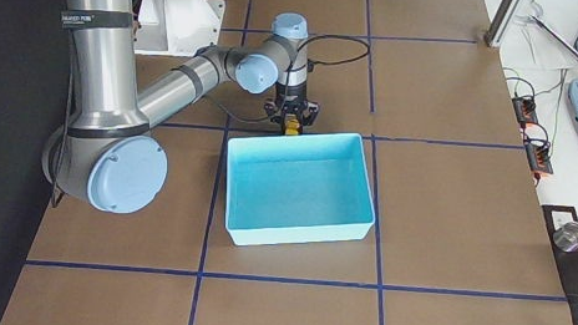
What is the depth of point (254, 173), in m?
1.17
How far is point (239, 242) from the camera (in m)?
1.05
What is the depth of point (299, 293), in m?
1.00
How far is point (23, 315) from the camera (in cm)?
97.5
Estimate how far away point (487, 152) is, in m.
1.22
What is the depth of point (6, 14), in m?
1.03
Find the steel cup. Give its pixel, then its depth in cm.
(569, 237), 108.6 cm
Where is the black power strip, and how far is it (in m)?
(537, 152), 1.285 m
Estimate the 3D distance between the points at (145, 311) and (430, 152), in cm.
79.5
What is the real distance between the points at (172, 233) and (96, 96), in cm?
52.2
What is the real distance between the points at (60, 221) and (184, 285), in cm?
35.2
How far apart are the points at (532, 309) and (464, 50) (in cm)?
79.2
